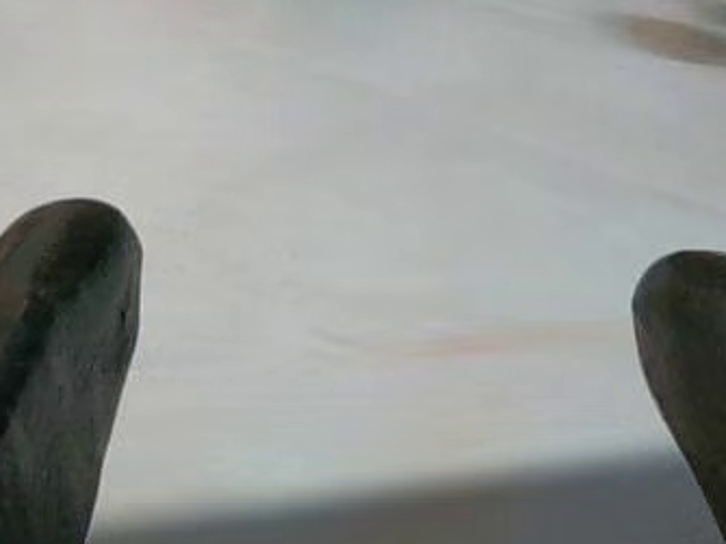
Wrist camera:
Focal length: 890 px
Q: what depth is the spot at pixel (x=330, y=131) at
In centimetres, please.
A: 26.3 centimetres
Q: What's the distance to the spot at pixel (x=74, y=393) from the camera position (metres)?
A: 0.079 metres
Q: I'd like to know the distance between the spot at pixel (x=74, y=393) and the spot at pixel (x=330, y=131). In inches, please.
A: 7.6 inches
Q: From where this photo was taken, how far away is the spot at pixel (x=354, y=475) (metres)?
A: 0.153 metres
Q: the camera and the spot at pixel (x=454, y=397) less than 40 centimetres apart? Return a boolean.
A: true
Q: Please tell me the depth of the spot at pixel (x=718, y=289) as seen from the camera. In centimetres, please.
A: 9.2 centimetres
